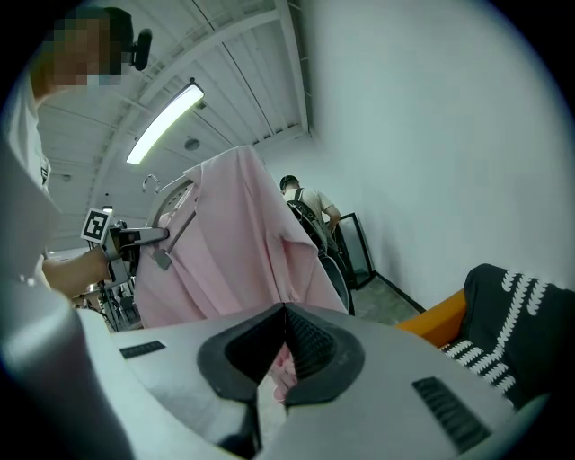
**Range to pixel column 285, row 118 (m)? Leave out the unit.**
2.16

**Range to pixel column 312, row 124 (m)? Leave out the unit.**
2.22

**Range to pixel column 283, row 149 (m)? Leave out the unit.**
2.53

